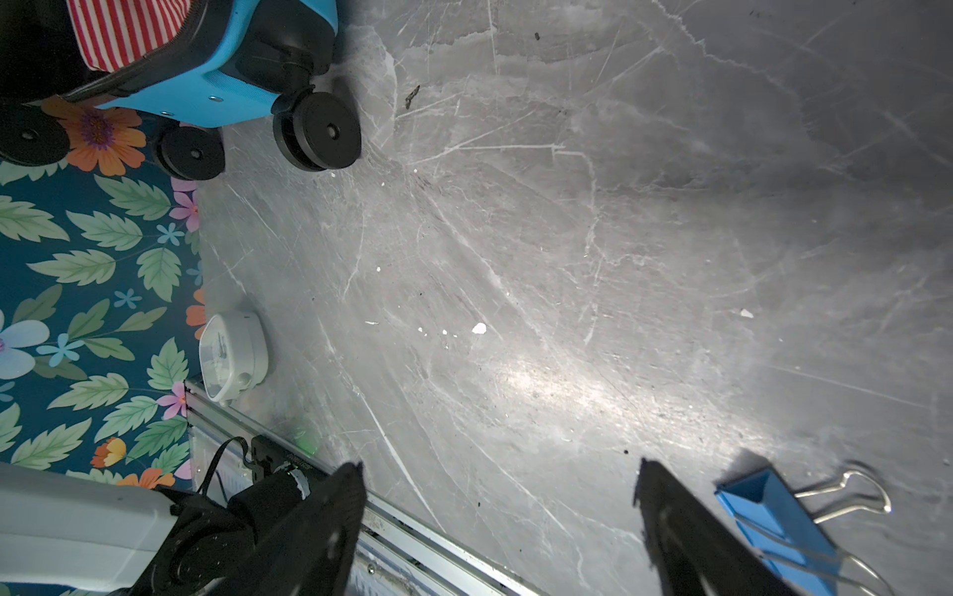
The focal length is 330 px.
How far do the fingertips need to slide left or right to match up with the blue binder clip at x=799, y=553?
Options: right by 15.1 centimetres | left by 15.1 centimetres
right by 15.1 centimetres
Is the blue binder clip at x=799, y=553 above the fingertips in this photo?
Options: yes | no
no
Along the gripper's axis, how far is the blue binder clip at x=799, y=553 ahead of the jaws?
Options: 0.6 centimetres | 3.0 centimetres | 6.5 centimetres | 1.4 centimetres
3.0 centimetres
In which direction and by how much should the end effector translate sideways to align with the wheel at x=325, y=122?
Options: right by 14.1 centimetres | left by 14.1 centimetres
left by 14.1 centimetres
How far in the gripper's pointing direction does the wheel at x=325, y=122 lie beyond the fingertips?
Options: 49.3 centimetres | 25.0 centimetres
25.0 centimetres
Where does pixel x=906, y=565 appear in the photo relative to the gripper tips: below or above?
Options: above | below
below
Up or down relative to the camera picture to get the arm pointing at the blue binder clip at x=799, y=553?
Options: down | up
down
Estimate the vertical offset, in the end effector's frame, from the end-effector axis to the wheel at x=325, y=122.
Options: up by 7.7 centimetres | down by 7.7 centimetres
up by 7.7 centimetres
